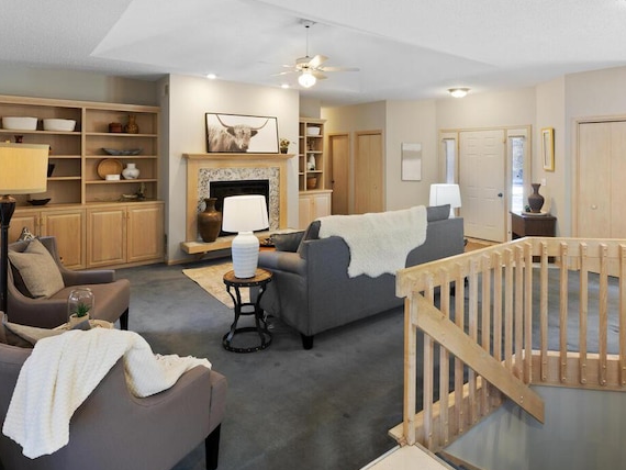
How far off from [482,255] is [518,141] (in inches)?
220

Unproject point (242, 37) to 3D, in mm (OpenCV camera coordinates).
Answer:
(-826, -2305, 5377)

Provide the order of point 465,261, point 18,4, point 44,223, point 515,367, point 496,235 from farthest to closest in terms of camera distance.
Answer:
1. point 496,235
2. point 44,223
3. point 18,4
4. point 515,367
5. point 465,261

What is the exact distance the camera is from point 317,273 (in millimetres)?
3553

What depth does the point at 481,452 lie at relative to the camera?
2.76 metres

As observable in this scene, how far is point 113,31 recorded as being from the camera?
477 cm

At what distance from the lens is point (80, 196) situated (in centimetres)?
635

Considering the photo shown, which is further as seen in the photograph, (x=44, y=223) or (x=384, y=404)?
(x=44, y=223)

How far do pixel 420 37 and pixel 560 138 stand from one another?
9.67ft

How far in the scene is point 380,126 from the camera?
8739mm

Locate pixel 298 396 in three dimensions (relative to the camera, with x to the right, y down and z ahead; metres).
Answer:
(-0.09, 1.01, 2.83)

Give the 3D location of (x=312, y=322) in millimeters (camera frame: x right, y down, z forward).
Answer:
(-3, 679, 3543)

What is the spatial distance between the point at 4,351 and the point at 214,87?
5.75m

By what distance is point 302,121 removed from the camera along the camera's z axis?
830 cm

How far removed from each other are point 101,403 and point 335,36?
5.05 metres

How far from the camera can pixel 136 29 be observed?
4899mm

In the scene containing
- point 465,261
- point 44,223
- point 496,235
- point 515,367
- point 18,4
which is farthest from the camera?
point 496,235

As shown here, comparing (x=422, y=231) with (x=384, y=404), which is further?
(x=422, y=231)

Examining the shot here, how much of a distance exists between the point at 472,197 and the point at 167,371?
7208 mm

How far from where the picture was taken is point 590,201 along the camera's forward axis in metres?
5.88

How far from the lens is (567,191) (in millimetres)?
6121

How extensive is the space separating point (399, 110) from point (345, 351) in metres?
6.20

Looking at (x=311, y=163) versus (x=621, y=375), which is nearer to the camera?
(x=621, y=375)
